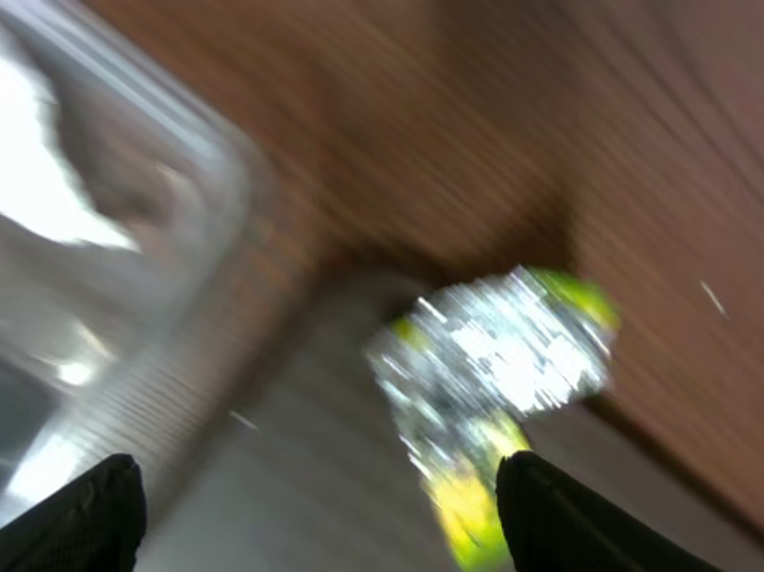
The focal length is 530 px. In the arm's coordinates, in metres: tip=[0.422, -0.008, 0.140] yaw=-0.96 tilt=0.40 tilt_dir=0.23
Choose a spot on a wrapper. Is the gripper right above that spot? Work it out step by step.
Wrapper: pixel (496, 352)
Where the gripper would land: (265, 340)
Gap right in the picture ≈ 0.093 m
Gap up in the picture ≈ -0.001 m
Picture right, in the arm's axes = (cos(yaw), sin(yaw)) = (cos(-0.96), sin(-0.96)) = (0.574, -0.819)
Picture up, in the arm's axes = (-sin(yaw), cos(yaw)) = (0.819, 0.574)
Move = gap right · picture right + gap up · picture up = 0.093 · (0.574, -0.819) + (-0.001) · (0.819, 0.574) = (0.053, -0.077) m
Target = tip + move = (0.422, -0.008) + (0.053, -0.077) = (0.475, -0.085) m
Distance to move = √(0.053² + (-0.077)²) = 0.093 m
Lined up (within 0.02 m)? 0.093 ≥ 0.02, so no
